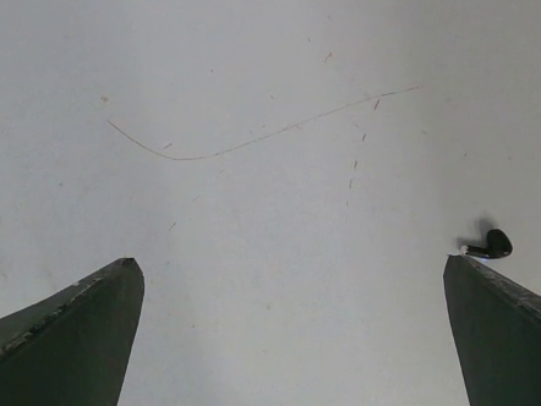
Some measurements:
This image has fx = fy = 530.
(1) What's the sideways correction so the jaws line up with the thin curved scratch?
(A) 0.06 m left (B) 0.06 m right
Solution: A
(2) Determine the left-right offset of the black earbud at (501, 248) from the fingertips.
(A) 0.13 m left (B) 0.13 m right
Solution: B
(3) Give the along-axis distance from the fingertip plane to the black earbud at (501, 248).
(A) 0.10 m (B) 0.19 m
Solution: A
